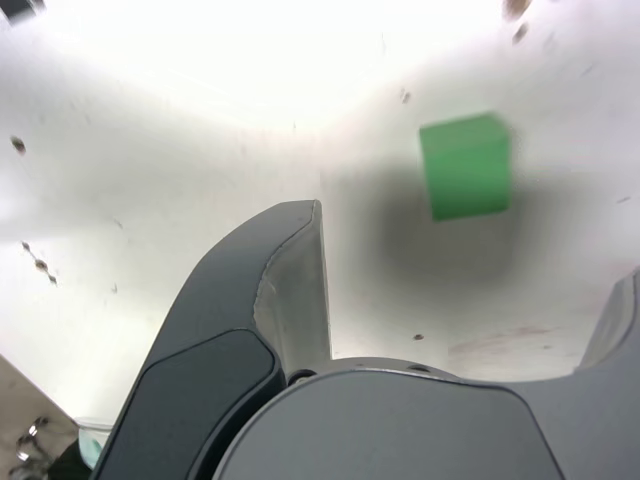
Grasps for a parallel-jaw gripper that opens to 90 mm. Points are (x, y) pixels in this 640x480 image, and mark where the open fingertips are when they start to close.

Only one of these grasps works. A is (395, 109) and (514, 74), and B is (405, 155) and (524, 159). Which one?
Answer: B

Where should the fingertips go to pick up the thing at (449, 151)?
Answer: [[405, 180], [527, 160]]

